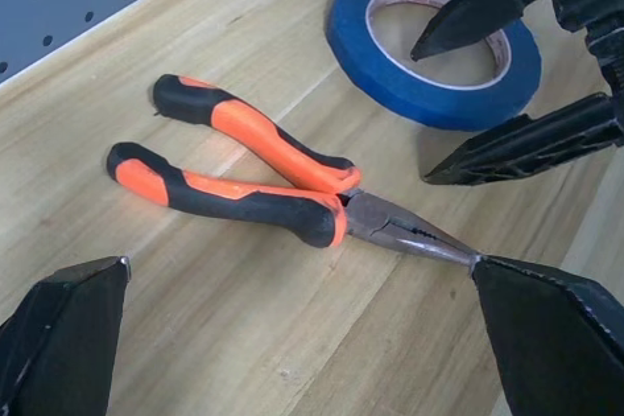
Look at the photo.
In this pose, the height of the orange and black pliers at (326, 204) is 0.7 inches.
